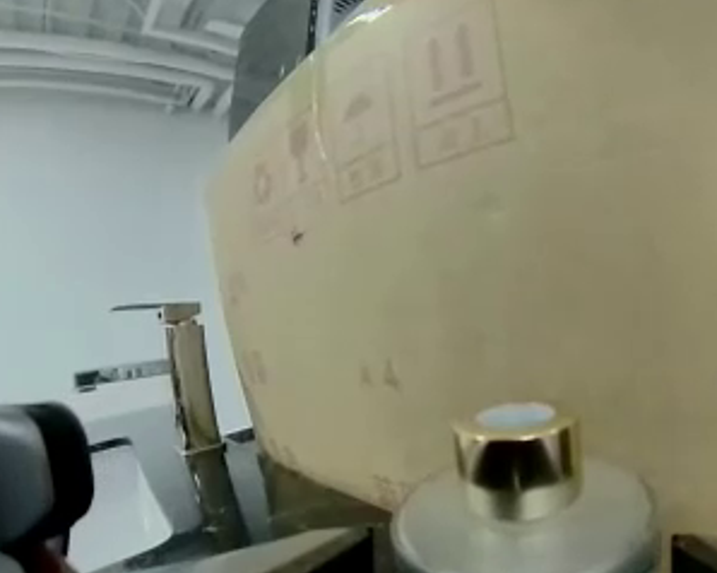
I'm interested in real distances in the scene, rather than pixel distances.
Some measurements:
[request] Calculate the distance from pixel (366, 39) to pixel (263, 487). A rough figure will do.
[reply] About 33 centimetres.
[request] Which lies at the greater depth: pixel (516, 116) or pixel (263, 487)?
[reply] Pixel (263, 487).
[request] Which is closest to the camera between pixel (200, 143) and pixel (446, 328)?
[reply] Pixel (446, 328).
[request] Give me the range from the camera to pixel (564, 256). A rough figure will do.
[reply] About 12 centimetres.
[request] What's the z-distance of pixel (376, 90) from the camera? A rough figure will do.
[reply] About 19 centimetres.
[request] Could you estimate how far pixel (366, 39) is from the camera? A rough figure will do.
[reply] About 19 centimetres.
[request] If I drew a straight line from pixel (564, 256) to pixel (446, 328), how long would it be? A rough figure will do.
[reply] About 7 centimetres.
